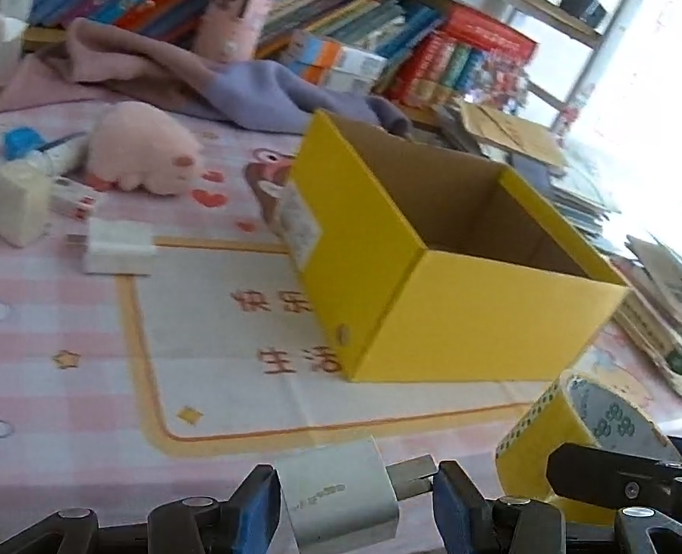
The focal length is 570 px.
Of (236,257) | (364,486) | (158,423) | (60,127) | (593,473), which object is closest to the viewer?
(364,486)

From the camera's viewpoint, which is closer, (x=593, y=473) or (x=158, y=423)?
(x=593, y=473)

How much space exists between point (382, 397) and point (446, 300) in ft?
0.280

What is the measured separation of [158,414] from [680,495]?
10.78 inches

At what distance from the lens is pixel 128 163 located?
463 mm

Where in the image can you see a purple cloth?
(223, 82)

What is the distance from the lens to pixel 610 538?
8.3cm

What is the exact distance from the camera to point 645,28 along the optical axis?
129.1 centimetres

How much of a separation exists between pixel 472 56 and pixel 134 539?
1091 mm

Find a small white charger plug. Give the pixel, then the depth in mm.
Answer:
(340,498), 123 mm

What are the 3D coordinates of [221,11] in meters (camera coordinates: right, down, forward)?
(-0.162, -0.363, 0.698)

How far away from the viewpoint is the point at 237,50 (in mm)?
729

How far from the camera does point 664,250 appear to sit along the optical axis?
70.6 cm

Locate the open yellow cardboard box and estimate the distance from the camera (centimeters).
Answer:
(434, 287), 36.1 centimeters

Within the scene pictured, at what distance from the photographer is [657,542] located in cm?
7.7

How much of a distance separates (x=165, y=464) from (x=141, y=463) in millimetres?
13

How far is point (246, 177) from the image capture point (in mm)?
596

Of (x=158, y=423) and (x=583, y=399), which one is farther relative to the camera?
(x=158, y=423)

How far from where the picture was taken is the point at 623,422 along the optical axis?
228mm

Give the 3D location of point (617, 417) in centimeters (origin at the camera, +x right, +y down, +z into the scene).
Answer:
(12.5, 6.1, 22.9)
